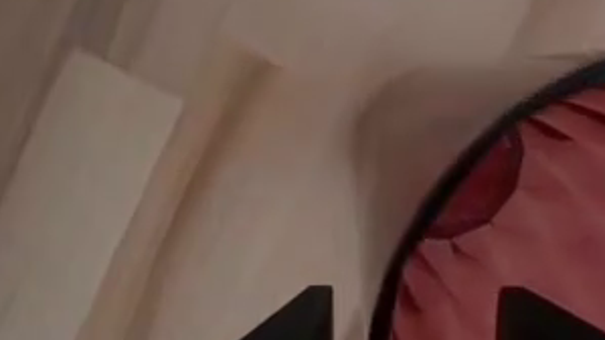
Work out how far the point at (11, 203) is from the camera's viewpoint.
A: 24.4 cm
B: 48.7 cm
Answer: A: 24.4 cm
From this vantage point, how far off is the point at (175, 124)?
A: 24.0 cm
B: 6.1 cm
C: 15.2 cm
D: 9.6 cm
Answer: A: 24.0 cm
Quick sanity check: the point at (458, 55) more than 10 cm out from the camera?
A: Yes
B: No
Answer: A: Yes
Let me know the depth of the point at (67, 183).
A: 48.9 cm
B: 24.3 cm
Answer: B: 24.3 cm
How much distance lies between the point at (225, 90) and the point at (67, 183), point to point?
A: 2.7 cm
B: 6.6 cm
C: 4.2 cm
D: 1.7 cm
Answer: B: 6.6 cm
Please report the distance between the lens and the point at (225, 90).
A: 23.8 cm
B: 12.0 cm
Answer: A: 23.8 cm
Can you tell how far the point at (314, 17) is from the camera?
A: 23.3 cm
B: 106.9 cm
C: 228.9 cm
D: 49.9 cm
Answer: A: 23.3 cm
Looking at this photo, what's the depth of the point at (31, 15)?
A: 35.6 cm
B: 23.1 cm
Answer: B: 23.1 cm
